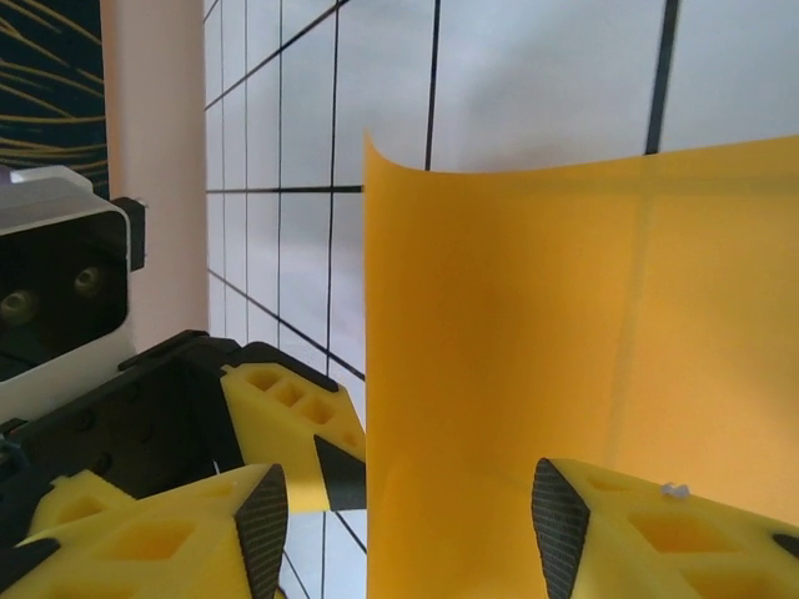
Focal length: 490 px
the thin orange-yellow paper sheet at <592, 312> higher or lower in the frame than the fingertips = higher
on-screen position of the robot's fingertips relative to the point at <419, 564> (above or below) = above
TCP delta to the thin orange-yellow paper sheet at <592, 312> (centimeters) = 5.3 to the right; 0.8 up; 5.7 forward
